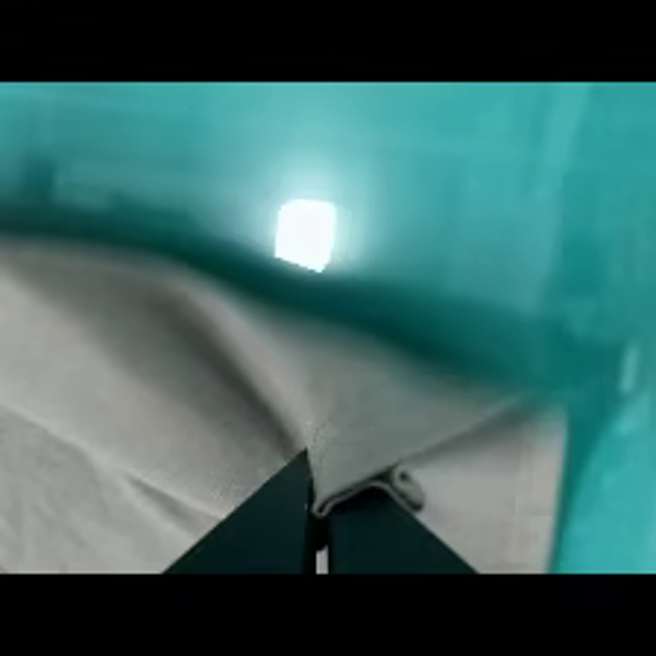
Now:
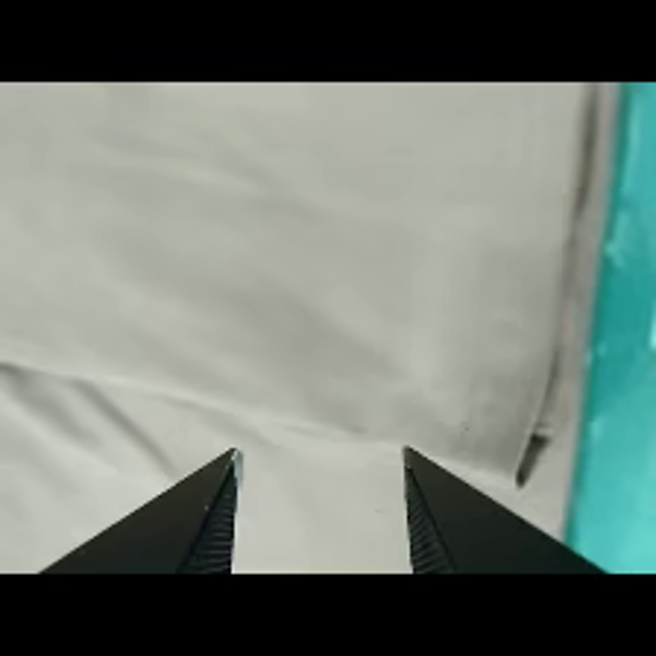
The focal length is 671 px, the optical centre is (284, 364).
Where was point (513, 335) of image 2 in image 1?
[514, 450]
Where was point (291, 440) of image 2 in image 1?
hidden
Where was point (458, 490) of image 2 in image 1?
on the gripper
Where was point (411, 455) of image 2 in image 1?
on the gripper
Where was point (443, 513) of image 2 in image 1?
on the gripper
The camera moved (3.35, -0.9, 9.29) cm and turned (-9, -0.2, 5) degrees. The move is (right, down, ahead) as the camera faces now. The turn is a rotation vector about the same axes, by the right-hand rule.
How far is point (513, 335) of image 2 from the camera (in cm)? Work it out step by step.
Same point in image 1: (514, 450)
Lens distortion: small
With the camera's turn undone = (514, 450) rotated by (9, 0.2, -5) degrees = (517, 324)
Disparity in y = 324 - 335 = -11 px
Pixels from centre = 324 - 364 = -40 px
Depth = (focal length * move down - pixels from centre * move ahead) / disparity = (671 * (-0.9) - (-40) * 9.29) / (-11) = (-603.9 - (-371.6)) / (-11) = -232.3 / (-11) = 21.1 cm
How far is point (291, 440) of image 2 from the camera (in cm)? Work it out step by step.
Same point in image 1: hidden, so can't triangulate
Depth by eye: about 26.1 cm
